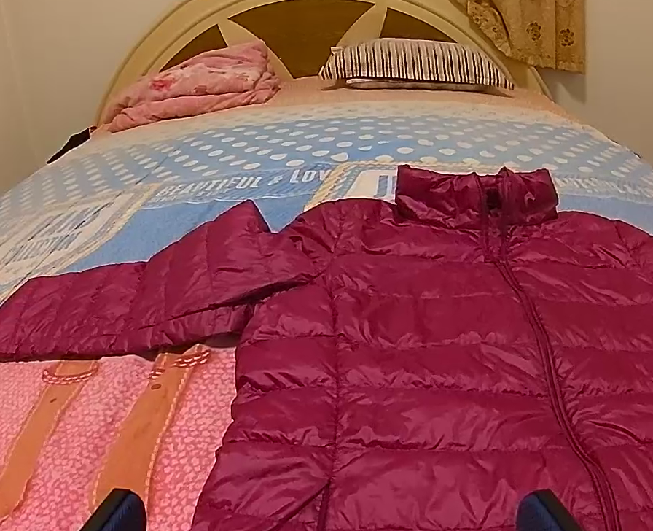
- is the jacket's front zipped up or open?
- zipped up
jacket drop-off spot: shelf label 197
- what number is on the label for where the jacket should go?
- 197
- how far apart the folded pink quilt @ [194, 87] and the magenta quilted jacket @ [471, 445]
Measure in inches.
- Roughly 57 inches
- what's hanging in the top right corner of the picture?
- a gold patterned curtain
- Nearer to camera: the striped pillow @ [417, 62], or the magenta quilted jacket @ [471, 445]?
- The magenta quilted jacket
- quick q: point [307, 64] under 50 inches from the cam? Write 1 for yes and 0 for no.
- 0
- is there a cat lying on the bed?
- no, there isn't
